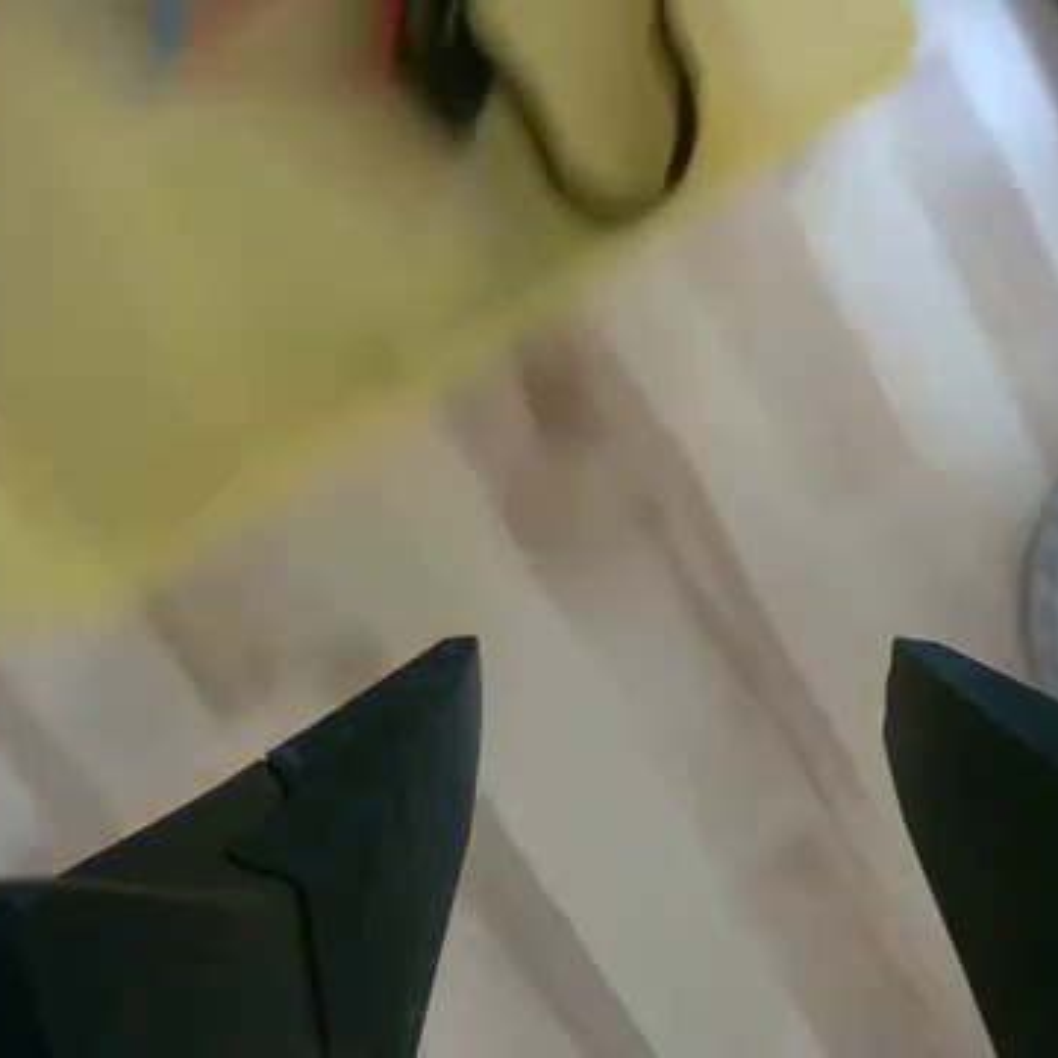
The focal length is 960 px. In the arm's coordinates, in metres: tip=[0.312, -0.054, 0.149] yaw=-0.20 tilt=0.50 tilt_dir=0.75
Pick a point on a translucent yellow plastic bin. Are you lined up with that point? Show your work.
Translucent yellow plastic bin: pixel (83, 283)
Spot straight below the gripper: (475, 617)
Offset right in the image ≈ -0.098 m
Offset up in the image ≈ 0.083 m
Image right, in the arm's axes = (cos(yaw), sin(yaw)) = (cos(-0.20), sin(-0.20)) = (0.980, -0.199)
Image up, in the arm's axes = (-sin(yaw), cos(yaw)) = (0.199, 0.980)
Move = offset right × image right + offset up × image up = -0.098 × (0.980, -0.199) + 0.083 × (0.199, 0.980) = (-0.080, 0.101) m
New position = tip + move = (0.312, -0.054) + (-0.080, 0.101) = (0.232, 0.047) m
Distance to move = √((-0.080)² + 0.101²) = 0.129 m
Lined up (within 0.02 m)? 0.129 ≥ 0.02, so no
